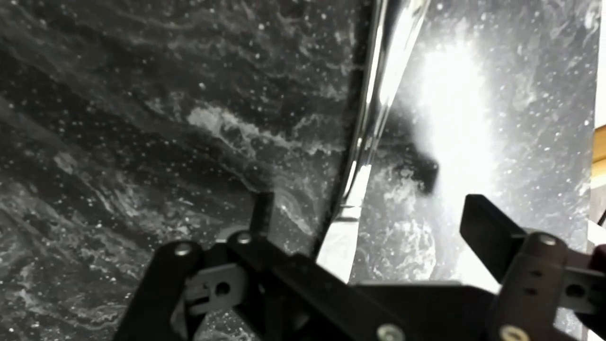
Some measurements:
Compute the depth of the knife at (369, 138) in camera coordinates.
6.1 in, roughly.

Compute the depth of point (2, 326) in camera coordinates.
6.6 in, roughly.

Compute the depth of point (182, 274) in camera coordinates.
3.8 in, roughly.

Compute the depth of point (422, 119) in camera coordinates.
6.2 in, roughly.

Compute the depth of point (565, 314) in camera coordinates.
9.1 in, roughly.

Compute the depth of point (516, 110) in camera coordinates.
6.4 in, roughly.

